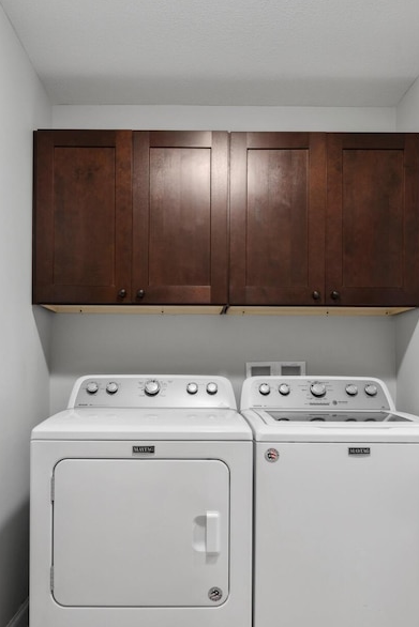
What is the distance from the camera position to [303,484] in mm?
2061

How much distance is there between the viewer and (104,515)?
201cm

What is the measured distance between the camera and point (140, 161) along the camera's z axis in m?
2.78

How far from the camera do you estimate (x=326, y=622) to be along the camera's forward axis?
2024 mm

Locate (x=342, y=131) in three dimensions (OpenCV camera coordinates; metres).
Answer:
(0.62, -0.84, 3.11)

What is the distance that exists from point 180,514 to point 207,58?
178cm

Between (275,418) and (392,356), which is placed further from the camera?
(392,356)

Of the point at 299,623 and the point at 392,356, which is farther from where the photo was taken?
the point at 392,356

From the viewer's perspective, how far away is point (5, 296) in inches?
90.7

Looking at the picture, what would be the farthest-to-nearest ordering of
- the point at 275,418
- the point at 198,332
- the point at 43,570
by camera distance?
the point at 198,332 > the point at 275,418 > the point at 43,570

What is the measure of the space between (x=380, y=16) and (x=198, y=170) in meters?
0.88

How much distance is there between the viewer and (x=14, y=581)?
2367 millimetres

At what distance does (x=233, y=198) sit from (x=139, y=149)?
44cm

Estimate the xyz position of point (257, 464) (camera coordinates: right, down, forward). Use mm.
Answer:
(158, 497, 2072)

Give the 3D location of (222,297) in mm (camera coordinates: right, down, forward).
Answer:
(53, -62, 2736)

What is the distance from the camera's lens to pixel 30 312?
105 inches

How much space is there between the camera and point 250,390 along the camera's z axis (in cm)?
284

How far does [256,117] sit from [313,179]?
549mm

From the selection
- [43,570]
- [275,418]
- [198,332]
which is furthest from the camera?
[198,332]

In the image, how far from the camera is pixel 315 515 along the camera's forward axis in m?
2.05

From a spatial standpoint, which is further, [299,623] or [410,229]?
[410,229]

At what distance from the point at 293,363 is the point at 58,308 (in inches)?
44.4

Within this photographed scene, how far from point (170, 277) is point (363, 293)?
32.3 inches
